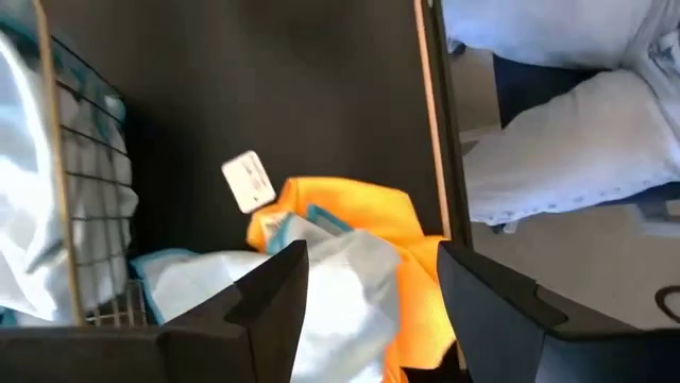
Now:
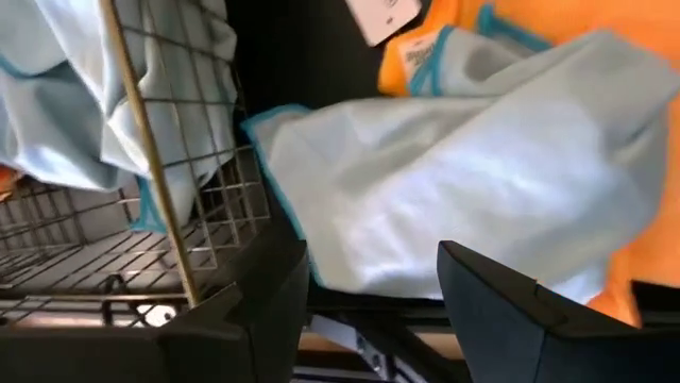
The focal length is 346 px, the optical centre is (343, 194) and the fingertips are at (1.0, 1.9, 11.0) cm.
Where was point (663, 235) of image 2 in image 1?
[410, 337]
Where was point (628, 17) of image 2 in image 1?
[384, 215]
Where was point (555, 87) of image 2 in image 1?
[343, 261]
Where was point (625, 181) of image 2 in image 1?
[378, 311]
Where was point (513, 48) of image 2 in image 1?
[329, 228]
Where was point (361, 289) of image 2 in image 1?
out of view
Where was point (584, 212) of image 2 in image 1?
[361, 330]
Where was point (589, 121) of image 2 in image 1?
[358, 280]
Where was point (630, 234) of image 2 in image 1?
[387, 340]
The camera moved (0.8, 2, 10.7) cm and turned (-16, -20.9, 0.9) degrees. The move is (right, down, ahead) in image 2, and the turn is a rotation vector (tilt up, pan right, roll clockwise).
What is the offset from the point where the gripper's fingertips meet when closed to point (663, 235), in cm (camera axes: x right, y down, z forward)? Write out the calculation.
In image 1: (410, 337)
Lens distortion: small
With the camera's turn undone = (410, 337) rotated by (16, 20.9, -0.9) degrees = (549, 243)
Parallax in x = 549 - 663 = -114 px
Pixels from centre = 549 - 343 = 206 px
Depth = (focal length * move right - pixels from centre * move ahead) / parallax = (346 * 0.8 - 206 * 10.7) / (-114) = (276.8 - 2204.2) / (-114) = -1927.4 / (-114) = 16.9 cm
Right of the camera ~ 15.9 cm
Down from the camera ~ 2.0 cm
Offset = (right, down, depth) - fingertips = (15.9, 2.0, 16.9) - (1.0, 1.9, 11.0) = (14.9, 0.1, 5.9) cm
Is that point where the fingertips would close? no
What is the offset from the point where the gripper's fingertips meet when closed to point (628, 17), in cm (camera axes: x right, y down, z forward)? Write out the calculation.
In image 1: (384, 215)
Lens distortion: small
With the camera's turn undone = (384, 215) rotated by (16, 20.9, -0.9) degrees = (528, 111)
Parallax in x = 528 - 628 = -100 px
Pixels from centre = 528 - 343 = 185 px
Depth = (focal length * move right - pixels from centre * move ahead) / parallax = (346 * 0.8 - 185 * 10.7) / (-100) = (276.8 - 1979.5) / (-100) = -1702.7 / (-100) = 17.0 cm
Right of the camera ~ 14.2 cm
Down from the camera ~ -8.8 cm
Offset = (right, down, depth) - fingertips = (14.2, -8.8, 17.0) - (1.0, 1.9, 11.0) = (13.2, -10.7, 6.0) cm
Is that point where the fingertips would close? no
